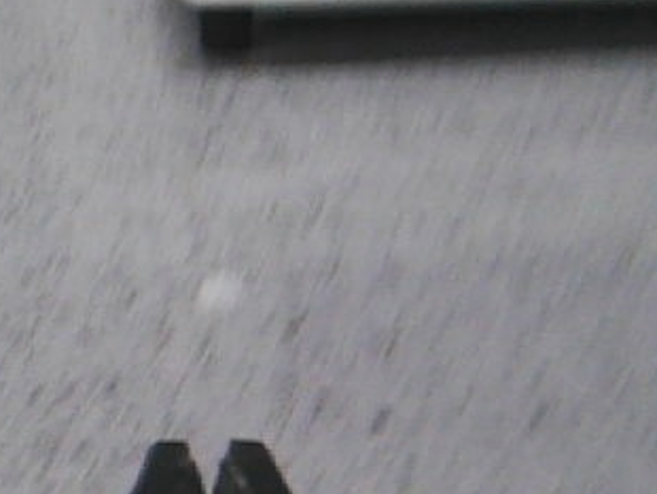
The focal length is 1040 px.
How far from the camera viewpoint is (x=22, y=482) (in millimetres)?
190

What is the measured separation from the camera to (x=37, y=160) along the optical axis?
29.0 cm

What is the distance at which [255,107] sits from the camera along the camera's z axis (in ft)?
1.053

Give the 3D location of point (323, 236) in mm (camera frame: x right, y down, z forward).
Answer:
(-1, -3, 262)

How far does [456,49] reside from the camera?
0.360 meters

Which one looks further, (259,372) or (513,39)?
(513,39)

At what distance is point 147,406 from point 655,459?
3.82 inches

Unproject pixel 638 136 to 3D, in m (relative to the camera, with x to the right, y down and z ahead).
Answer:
(0.088, -0.032, 0.311)

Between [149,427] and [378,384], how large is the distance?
0.157 ft

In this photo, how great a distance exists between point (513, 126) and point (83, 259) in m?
0.136

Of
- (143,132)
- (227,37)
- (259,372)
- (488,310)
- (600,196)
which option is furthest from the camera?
(227,37)

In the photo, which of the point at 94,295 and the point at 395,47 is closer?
the point at 94,295

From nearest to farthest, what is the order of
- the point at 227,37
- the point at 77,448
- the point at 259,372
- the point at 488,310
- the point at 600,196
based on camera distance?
1. the point at 77,448
2. the point at 259,372
3. the point at 488,310
4. the point at 600,196
5. the point at 227,37

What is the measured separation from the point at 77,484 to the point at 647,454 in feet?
0.350

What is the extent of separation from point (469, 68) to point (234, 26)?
0.078 meters

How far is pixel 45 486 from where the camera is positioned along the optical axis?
0.190 metres

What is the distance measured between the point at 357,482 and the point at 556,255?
9.0 centimetres

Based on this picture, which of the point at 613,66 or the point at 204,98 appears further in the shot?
the point at 613,66

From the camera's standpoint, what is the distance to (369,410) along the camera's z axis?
21.2cm

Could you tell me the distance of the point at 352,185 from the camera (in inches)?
11.15

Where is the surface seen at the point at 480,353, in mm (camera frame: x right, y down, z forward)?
(32, 22, 228)

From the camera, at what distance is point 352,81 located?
338mm

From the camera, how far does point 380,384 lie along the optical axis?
0.218 m
